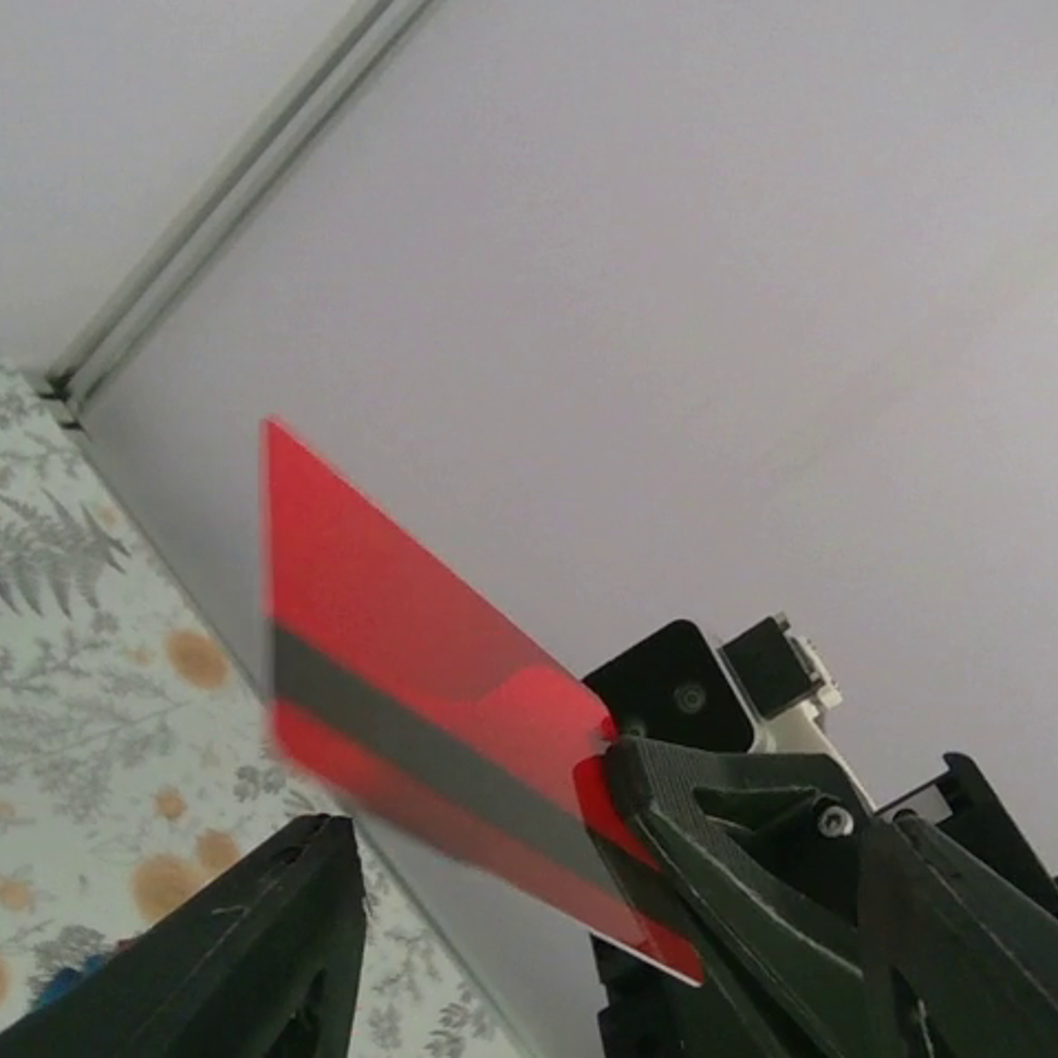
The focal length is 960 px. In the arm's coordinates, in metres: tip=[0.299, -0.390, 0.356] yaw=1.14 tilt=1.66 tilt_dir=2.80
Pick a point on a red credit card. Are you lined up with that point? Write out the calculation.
Red credit card: at (439, 721)
Spot straight below the gripper: below the image
Error right in the image ~ -0.019 m
Error up in the image ~ 0.019 m
Image right, in the arm's axes = (cos(yaw), sin(yaw)) = (cos(1.14), sin(1.14)) = (0.418, 0.909)
Image up, in the arm's axes = (-sin(yaw), cos(yaw)) = (-0.909, 0.418)
Move = error right * image right + error up * image up = -0.019 * (0.418, 0.909) + 0.019 * (-0.909, 0.418) = (-0.025, -0.009) m
New position = tip + move = (0.299, -0.390) + (-0.025, -0.009) = (0.274, -0.399) m
Length of the move = sqrt((-0.025)**2 + (-0.009)**2) = 0.027 m
Lined up (within 0.02 m)? 0.027 >= 0.02, so no
